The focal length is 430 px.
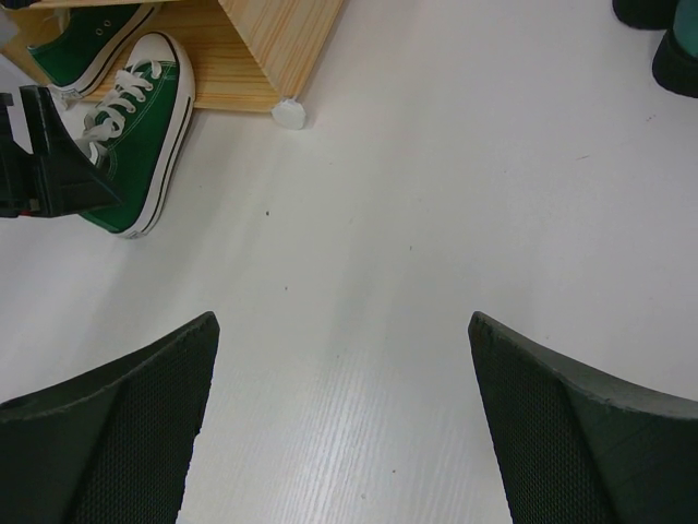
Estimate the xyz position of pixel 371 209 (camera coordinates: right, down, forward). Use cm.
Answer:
(2.3, -5.0, 39.9)

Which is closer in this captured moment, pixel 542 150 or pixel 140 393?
pixel 140 393

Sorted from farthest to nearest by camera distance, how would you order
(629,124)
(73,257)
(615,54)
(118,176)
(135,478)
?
(73,257)
(118,176)
(615,54)
(629,124)
(135,478)

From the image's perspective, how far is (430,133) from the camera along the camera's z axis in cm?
41.2

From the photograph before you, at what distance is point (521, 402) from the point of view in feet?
0.34

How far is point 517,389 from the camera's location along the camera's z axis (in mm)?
106

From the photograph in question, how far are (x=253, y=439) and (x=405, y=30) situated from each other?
45.0 cm

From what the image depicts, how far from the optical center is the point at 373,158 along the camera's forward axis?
0.42 meters

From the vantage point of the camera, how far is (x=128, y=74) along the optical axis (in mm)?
481

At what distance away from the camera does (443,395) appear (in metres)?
0.32

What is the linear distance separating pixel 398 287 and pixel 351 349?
65 mm

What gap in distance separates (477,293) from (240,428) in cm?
22.5

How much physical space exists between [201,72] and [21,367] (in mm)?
396

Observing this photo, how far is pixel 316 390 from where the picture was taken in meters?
0.35

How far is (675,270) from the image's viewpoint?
0.30 meters

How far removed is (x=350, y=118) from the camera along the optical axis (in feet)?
1.48

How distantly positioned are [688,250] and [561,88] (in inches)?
7.05

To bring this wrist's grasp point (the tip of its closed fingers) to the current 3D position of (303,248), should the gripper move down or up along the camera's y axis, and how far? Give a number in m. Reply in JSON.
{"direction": "up", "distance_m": 0.035}

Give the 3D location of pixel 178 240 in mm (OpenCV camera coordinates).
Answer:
(-181, -24, 457)

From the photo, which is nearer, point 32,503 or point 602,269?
point 32,503

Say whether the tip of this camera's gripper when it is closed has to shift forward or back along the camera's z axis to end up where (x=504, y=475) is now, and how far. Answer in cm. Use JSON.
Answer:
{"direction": "back", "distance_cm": 3.2}

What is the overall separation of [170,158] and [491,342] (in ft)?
1.50

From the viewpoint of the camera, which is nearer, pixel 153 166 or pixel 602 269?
pixel 602 269

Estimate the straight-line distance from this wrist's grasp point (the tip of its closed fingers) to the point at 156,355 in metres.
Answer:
0.06

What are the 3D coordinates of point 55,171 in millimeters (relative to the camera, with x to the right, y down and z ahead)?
(-237, -74, 342)

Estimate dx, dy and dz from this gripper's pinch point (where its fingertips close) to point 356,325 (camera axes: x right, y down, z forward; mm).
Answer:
(9, 32, 210)

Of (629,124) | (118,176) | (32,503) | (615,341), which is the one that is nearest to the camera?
(32,503)
